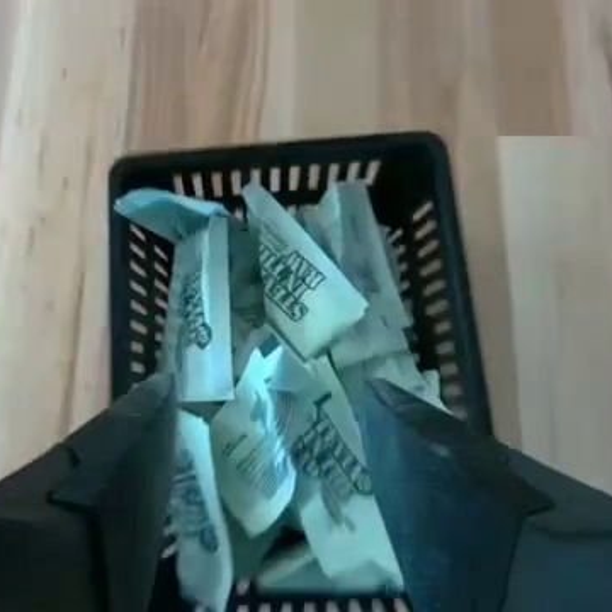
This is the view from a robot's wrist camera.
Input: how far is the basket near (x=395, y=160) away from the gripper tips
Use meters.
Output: 0.112 meters
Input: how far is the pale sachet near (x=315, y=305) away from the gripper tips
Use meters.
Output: 0.077 meters
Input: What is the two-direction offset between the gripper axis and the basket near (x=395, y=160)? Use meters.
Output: 0.046 meters to the right, 0.040 meters up
